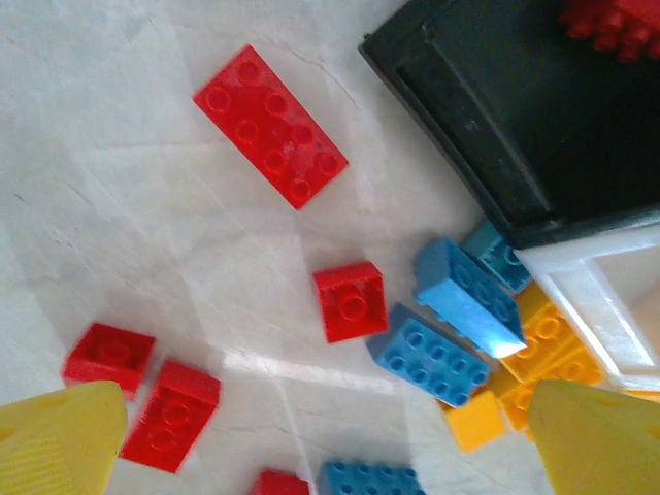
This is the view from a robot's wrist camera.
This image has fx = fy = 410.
Left/right direction to push the blue lego @ (x=493, y=255) to the red lego @ (x=245, y=100): left.
If the robot picked up the blue brick @ (x=414, y=351), it would carry it to the red lego @ (x=245, y=100) by moving it to the left in the frame.
Sliding the blue brick @ (x=414, y=351) over to the blue lego @ (x=493, y=255) would move it in the image in this vertical direction: up.
